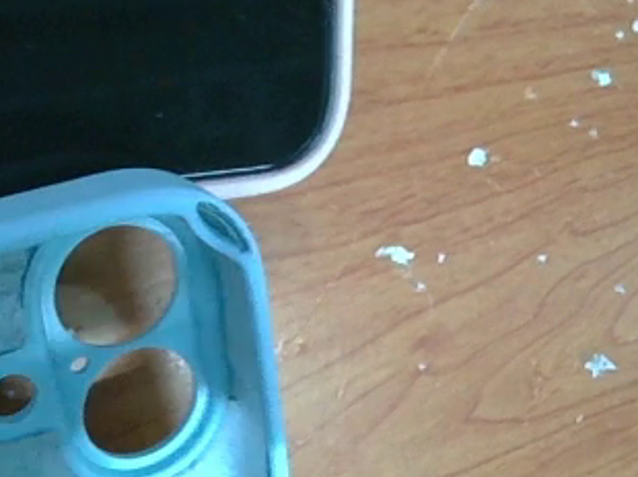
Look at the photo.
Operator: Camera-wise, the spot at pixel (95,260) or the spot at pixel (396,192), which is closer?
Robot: The spot at pixel (95,260).
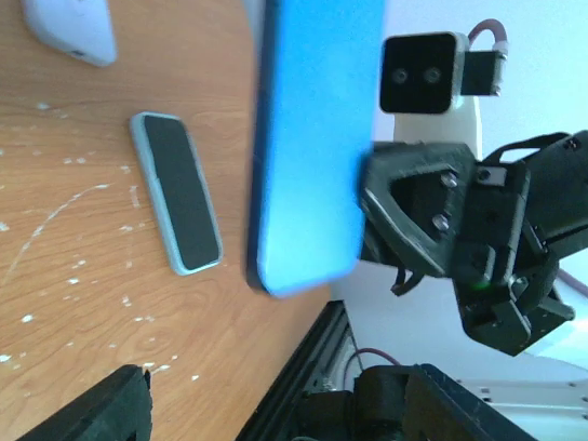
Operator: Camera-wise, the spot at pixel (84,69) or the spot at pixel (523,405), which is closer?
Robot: The spot at pixel (84,69).
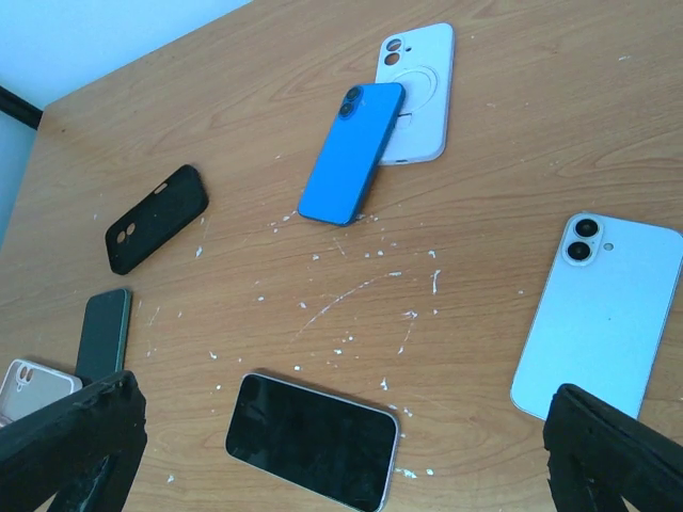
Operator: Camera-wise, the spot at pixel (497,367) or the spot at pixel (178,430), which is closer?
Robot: The spot at pixel (497,367).
